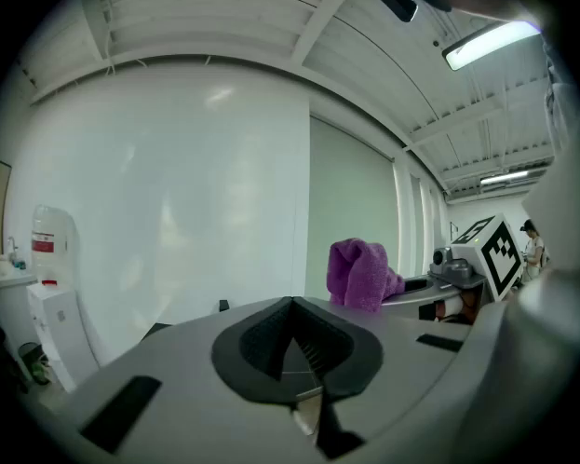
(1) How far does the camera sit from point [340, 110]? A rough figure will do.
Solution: 124 centimetres
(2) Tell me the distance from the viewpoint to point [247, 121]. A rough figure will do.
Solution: 80 centimetres
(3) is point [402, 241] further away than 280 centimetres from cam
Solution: Nope
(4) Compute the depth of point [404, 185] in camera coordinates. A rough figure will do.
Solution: 176 centimetres
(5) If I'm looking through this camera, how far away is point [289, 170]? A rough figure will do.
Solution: 90 centimetres
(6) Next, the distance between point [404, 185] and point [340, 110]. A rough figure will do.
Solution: 147 centimetres
